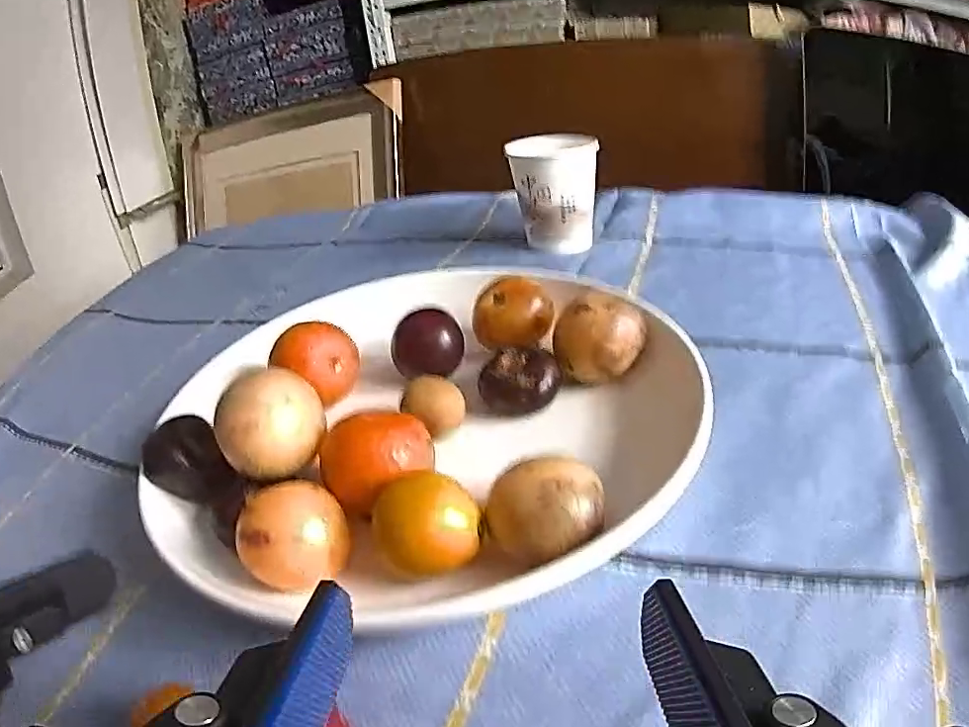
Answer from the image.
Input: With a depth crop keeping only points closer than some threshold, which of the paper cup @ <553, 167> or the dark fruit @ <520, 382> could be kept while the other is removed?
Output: The dark fruit.
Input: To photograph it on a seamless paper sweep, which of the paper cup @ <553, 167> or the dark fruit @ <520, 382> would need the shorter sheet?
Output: The dark fruit.
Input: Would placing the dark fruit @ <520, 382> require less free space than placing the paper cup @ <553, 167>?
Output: Yes.
